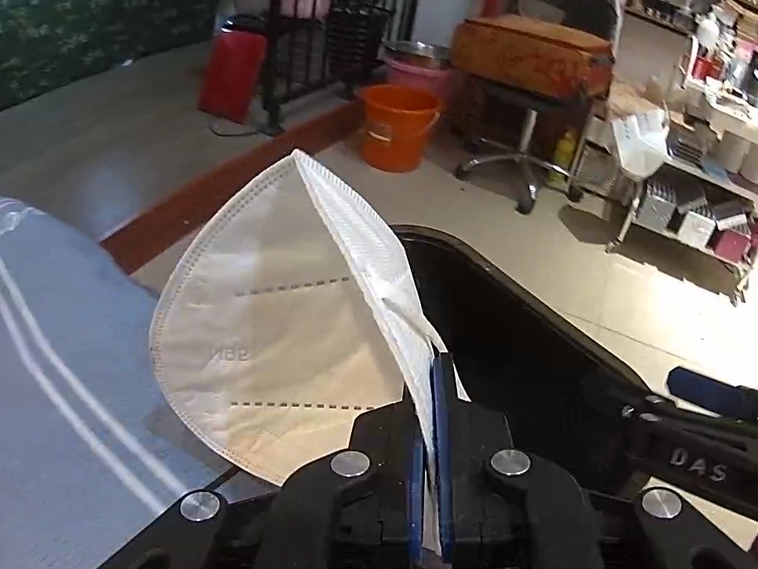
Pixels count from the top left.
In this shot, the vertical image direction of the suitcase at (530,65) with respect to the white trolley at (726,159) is up.
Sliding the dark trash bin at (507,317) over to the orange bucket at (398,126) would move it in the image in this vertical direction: up.
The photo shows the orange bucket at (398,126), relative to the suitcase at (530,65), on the left.
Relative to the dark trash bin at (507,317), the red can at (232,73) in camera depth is farther.
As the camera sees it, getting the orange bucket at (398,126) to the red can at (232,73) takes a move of 59.0 cm left, 19.6 cm up and 11.5 cm back.
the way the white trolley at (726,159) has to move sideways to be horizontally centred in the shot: left.
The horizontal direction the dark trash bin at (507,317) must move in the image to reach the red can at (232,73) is left.
